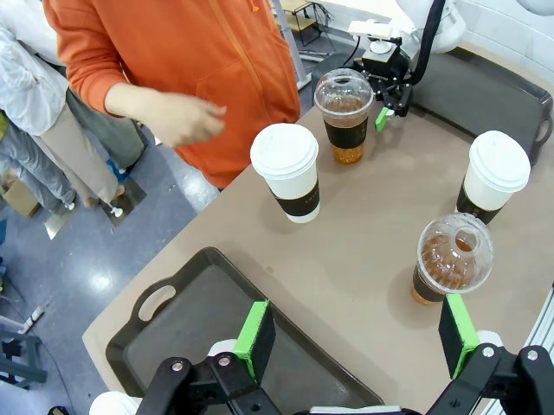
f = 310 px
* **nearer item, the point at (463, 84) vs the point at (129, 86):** the point at (129, 86)
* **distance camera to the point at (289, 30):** 1766 millimeters
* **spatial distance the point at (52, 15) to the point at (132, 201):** 1622 millimeters
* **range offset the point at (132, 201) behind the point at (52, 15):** 1506 millimeters
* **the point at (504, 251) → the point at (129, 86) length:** 692 millimeters
